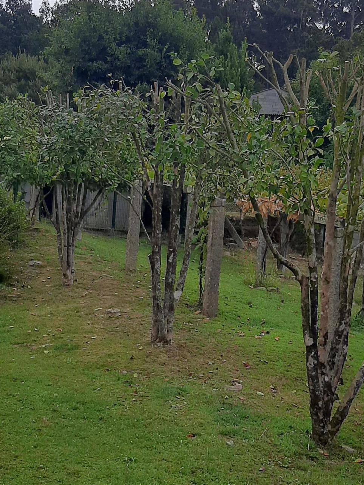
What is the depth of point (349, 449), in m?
3.838
